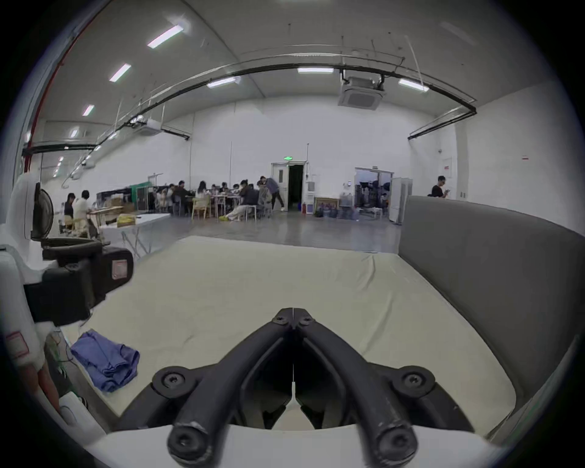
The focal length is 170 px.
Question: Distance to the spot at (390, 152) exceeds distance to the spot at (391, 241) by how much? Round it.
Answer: About 222cm

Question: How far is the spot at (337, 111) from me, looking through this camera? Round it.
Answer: About 589cm

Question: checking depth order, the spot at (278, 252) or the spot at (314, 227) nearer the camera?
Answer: The spot at (278, 252)

